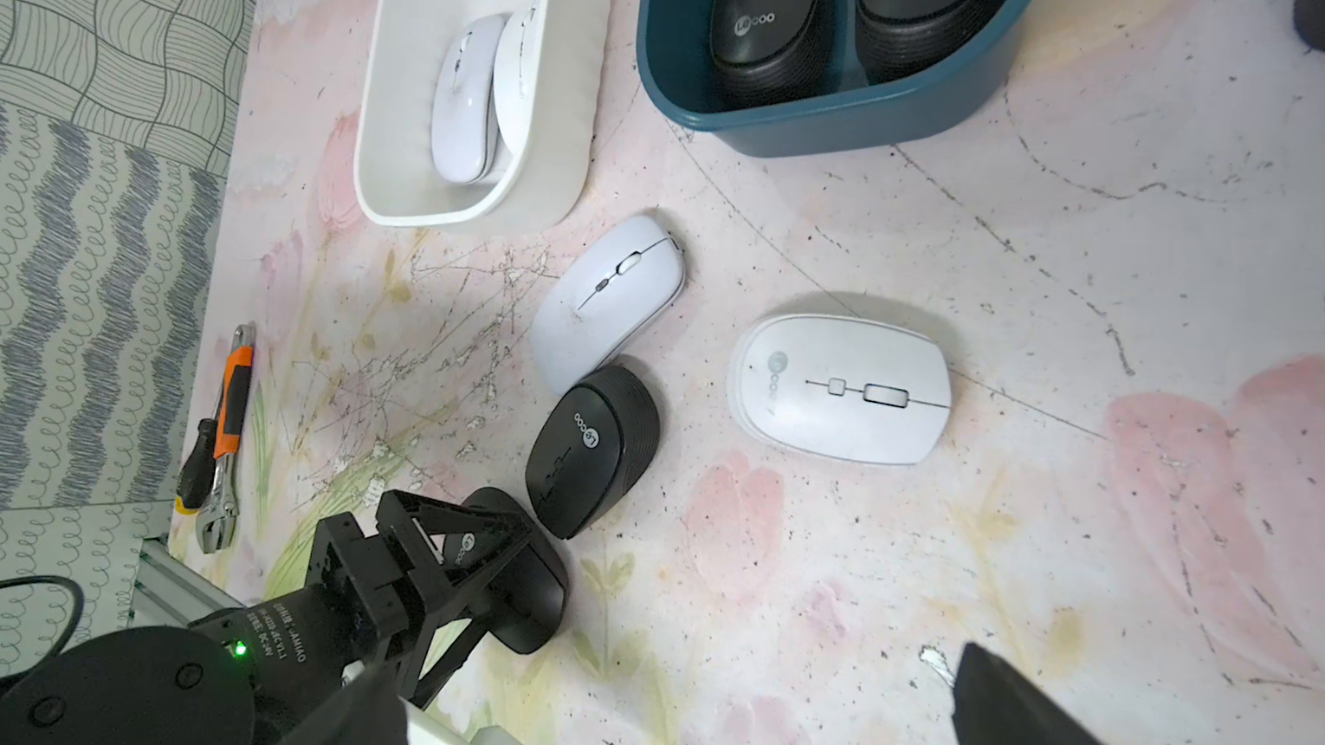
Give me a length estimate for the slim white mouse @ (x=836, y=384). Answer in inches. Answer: around 3.6in
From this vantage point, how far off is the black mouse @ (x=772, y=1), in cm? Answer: Maybe 27.3cm.
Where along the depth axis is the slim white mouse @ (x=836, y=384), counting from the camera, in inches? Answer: The depth is 9.5in.
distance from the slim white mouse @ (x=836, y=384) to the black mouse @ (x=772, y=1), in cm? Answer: Around 17.0cm, point to point.
